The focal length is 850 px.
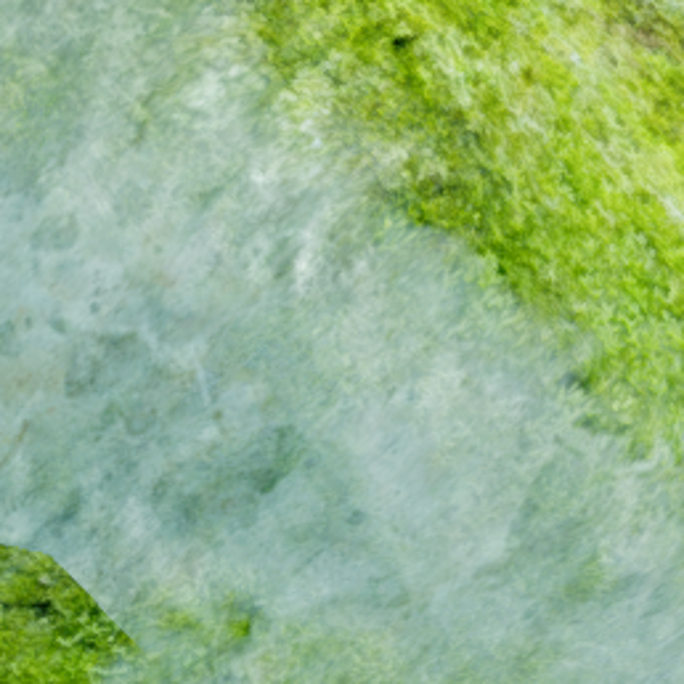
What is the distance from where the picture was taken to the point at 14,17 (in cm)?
118

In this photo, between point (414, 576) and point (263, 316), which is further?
point (414, 576)

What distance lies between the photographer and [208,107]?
116cm

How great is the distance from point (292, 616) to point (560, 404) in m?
0.49

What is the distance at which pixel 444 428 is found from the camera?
1.16 meters

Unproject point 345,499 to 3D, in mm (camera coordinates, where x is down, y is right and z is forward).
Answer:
(227, 3, 1171)

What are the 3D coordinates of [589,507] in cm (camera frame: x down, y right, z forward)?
(24, 34, 121)

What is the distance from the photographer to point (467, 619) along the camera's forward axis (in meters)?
1.23

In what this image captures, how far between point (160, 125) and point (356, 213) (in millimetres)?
279

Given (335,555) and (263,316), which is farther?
(335,555)

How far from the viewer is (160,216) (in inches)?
44.6

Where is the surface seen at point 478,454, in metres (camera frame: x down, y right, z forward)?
(0.16, 0.18, 1.18)

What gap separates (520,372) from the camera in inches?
47.0

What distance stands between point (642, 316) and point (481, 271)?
284 millimetres

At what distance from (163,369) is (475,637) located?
61 centimetres

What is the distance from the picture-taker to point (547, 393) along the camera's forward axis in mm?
1201

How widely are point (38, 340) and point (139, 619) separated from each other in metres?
0.43

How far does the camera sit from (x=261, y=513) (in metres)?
1.20

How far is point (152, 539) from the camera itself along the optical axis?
122 cm

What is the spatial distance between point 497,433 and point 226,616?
475 millimetres

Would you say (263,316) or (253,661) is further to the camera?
(253,661)
